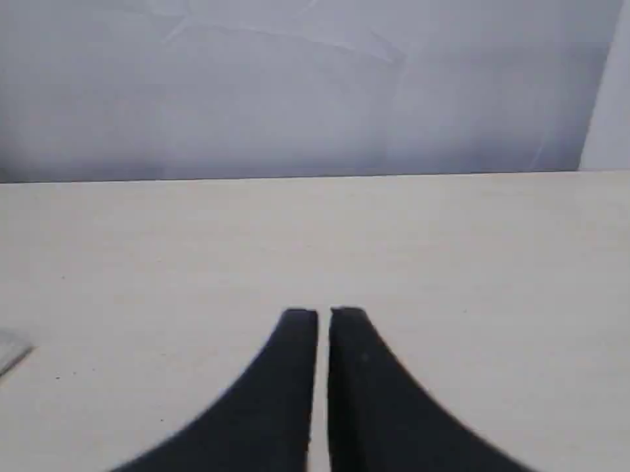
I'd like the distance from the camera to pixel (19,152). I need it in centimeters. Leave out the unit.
73.8
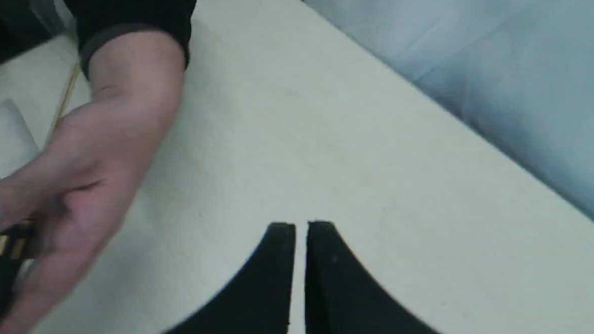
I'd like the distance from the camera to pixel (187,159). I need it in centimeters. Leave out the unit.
47.5
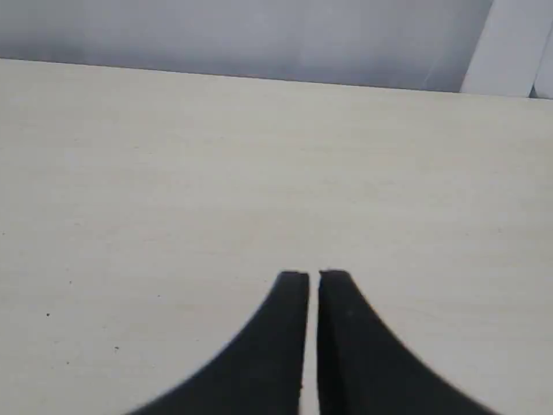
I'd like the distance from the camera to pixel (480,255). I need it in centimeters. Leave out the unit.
41.9
